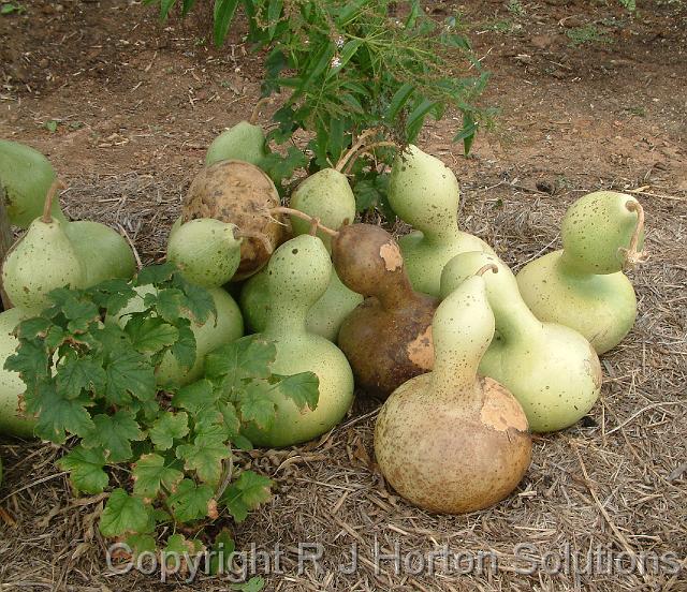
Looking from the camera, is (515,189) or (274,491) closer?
(274,491)

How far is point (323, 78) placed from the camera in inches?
103

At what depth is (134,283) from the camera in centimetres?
214

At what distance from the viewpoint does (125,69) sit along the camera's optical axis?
226 inches

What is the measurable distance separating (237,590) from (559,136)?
144 inches

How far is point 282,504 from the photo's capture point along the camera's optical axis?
7.92 feet

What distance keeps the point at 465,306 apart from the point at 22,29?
482cm

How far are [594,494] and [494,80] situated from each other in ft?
12.6

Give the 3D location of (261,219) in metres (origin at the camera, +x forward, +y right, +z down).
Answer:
(2.66, -0.26, -0.24)

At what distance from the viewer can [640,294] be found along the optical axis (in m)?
3.34

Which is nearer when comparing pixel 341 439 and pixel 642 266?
pixel 341 439

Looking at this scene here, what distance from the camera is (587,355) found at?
264 cm

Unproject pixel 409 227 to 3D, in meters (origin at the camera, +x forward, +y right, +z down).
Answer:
(3.59, 0.28, -0.29)

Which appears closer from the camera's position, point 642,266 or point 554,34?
point 642,266

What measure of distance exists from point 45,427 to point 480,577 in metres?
1.17

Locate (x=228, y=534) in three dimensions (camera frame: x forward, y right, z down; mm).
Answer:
(2232, -309, 640)

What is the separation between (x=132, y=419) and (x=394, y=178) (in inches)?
51.4

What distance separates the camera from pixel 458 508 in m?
2.34

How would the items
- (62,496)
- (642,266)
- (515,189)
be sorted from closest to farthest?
(62,496)
(642,266)
(515,189)

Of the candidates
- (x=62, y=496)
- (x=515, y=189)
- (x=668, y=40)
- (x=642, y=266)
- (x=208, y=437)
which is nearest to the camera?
(x=208, y=437)

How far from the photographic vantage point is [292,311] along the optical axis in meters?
2.60

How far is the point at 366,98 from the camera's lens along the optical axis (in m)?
2.95

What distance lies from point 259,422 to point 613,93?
4.23 m
